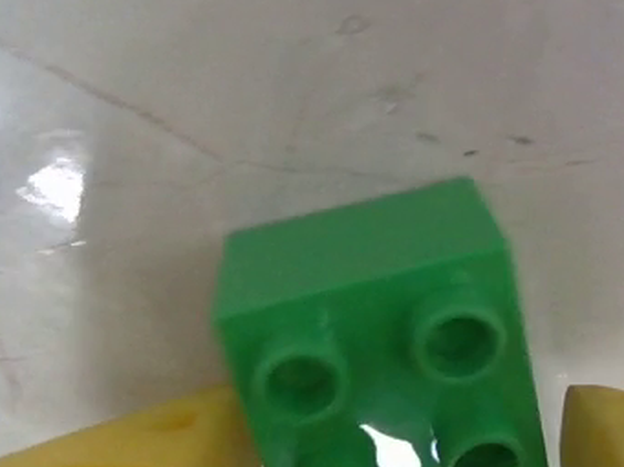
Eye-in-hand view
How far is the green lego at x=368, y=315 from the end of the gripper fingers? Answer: 2.5 cm away.
